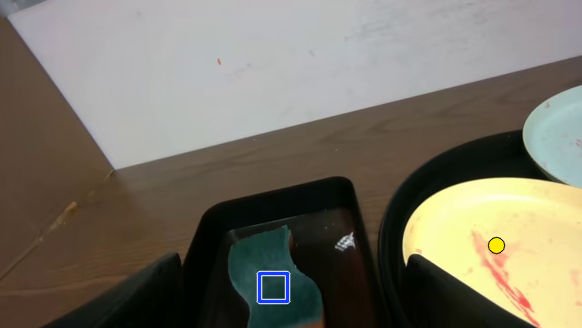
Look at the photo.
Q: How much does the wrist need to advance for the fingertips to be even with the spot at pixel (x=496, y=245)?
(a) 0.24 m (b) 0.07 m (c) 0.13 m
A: c
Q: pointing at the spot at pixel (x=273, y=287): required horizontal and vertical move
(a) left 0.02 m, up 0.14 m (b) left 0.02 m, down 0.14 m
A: b
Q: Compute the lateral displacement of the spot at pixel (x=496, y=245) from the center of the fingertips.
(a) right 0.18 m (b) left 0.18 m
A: a
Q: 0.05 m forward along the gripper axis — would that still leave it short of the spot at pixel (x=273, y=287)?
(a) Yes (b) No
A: a
